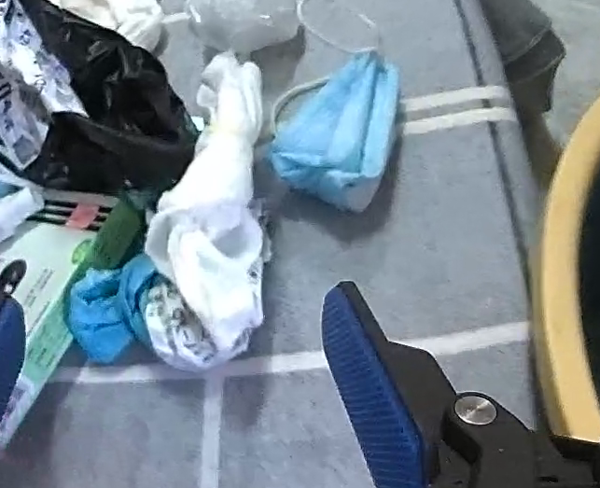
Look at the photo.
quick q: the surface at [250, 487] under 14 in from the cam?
yes

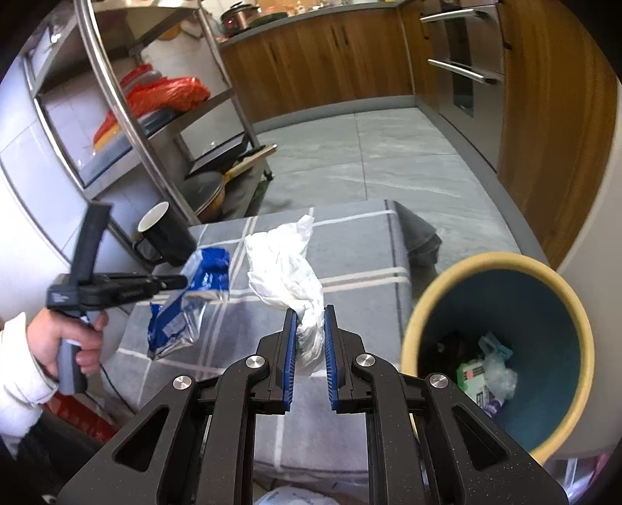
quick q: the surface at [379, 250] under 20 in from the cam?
yes

